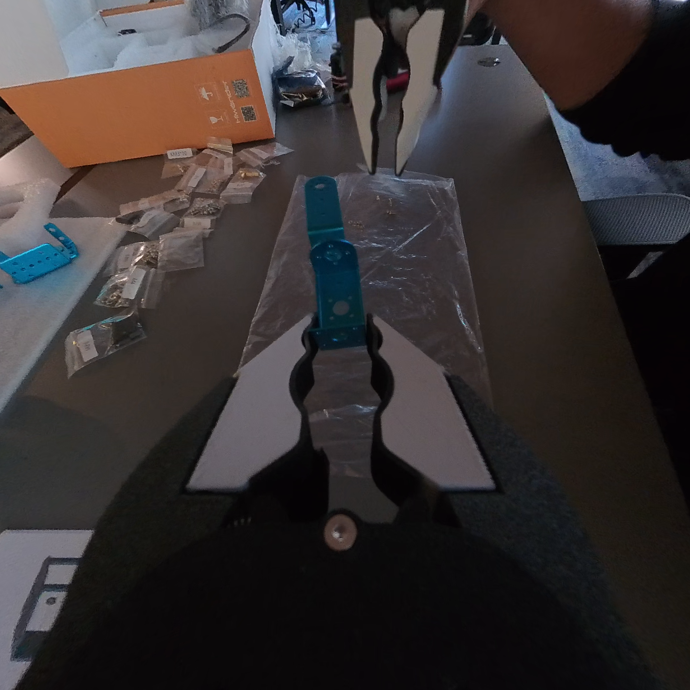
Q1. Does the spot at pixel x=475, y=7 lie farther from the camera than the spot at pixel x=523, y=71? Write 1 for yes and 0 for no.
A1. 0

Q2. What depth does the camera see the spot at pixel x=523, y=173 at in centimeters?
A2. 30.7

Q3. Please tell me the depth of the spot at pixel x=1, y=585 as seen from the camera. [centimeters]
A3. 15.5

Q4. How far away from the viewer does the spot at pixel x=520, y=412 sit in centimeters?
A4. 18.1

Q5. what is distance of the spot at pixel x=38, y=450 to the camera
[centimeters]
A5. 19.2

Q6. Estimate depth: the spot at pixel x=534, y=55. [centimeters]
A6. 29.5

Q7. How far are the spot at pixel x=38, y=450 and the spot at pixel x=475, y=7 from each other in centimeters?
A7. 47.0

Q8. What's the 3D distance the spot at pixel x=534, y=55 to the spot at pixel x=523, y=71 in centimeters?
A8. 20.2

